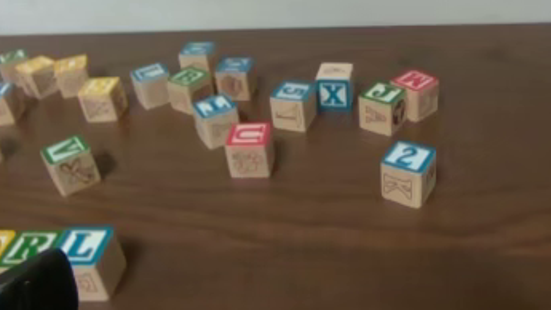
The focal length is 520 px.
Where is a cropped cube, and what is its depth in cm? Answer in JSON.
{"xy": [293, 99], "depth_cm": 42.4}
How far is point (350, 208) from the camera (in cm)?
35.2
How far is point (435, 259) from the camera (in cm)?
31.0
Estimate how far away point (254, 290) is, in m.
0.300
